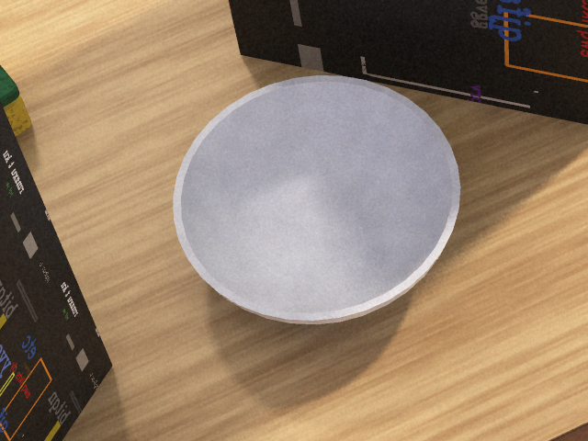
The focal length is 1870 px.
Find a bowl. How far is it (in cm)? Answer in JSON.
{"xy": [316, 198], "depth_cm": 72.0}
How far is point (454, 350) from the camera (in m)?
0.685
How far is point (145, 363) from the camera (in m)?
0.696
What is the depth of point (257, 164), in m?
0.725
